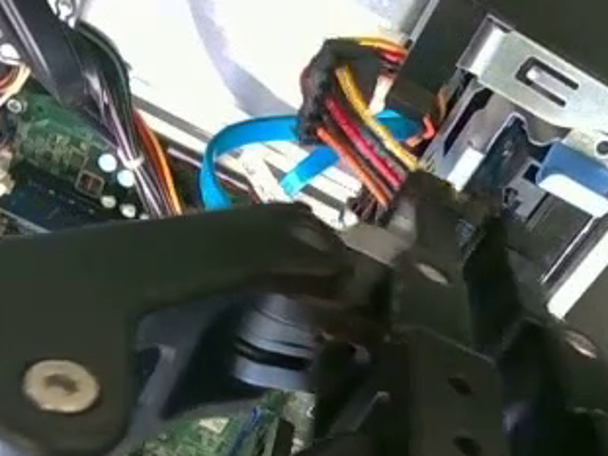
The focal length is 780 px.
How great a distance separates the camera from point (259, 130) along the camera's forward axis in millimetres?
205

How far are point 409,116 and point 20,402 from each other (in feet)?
0.34

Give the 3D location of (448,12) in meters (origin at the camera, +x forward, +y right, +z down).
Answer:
(0.144, 0.027, -0.040)

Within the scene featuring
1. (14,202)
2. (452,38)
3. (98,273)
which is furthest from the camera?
(14,202)

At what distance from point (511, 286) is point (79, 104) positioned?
0.18 m

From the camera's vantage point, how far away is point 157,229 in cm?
10.3

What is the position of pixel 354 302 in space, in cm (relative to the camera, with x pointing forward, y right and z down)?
(11.3, 0.8, 1.1)

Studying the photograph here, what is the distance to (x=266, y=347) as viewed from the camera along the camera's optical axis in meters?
0.11

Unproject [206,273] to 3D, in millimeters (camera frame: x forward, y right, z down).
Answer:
(100, -12, 6)

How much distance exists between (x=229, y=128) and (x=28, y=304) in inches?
4.88

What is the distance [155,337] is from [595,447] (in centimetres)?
5.7

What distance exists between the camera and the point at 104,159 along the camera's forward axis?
1.120 ft

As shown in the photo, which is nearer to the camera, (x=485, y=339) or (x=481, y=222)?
(x=485, y=339)

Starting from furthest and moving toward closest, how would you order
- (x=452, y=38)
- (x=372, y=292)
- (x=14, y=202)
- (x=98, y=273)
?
(x=14, y=202)
(x=452, y=38)
(x=372, y=292)
(x=98, y=273)

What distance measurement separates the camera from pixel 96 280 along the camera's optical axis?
9.0 centimetres

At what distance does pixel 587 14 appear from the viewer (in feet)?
0.45

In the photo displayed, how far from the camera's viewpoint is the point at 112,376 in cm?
7.8

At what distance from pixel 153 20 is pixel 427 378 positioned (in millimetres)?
273

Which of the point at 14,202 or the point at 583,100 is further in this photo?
the point at 14,202

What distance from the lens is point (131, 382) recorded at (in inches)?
3.11

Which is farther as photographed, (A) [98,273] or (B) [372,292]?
(B) [372,292]

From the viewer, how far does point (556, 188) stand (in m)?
0.16
